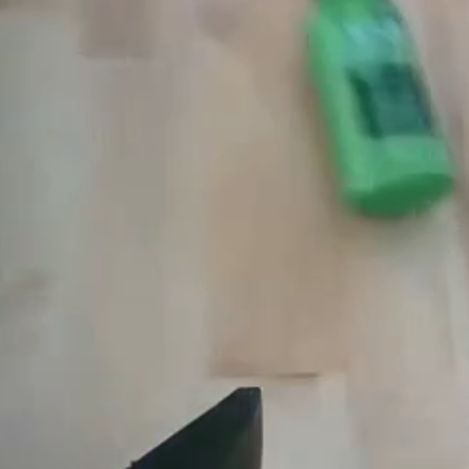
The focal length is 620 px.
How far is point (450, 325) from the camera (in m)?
0.211
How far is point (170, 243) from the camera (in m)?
0.206
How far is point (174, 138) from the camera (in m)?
0.221
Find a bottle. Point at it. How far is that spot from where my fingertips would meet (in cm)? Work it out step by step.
Where the fingertips would meet: at (371, 416), depth ≈ 11.0 cm
Bottle: at (387, 142), depth ≈ 20.2 cm
Forward = object depth - fingertip depth = 20.2 - 11.0 = 9.2 cm
Right of the fingertips ≈ 1.4 cm
Down from the fingertips ≈ -7.4 cm
Straight-line distance = √(forward² + right² + down²) = √(9.2² + 1.4² + (-7.4)²) = 11.9 cm
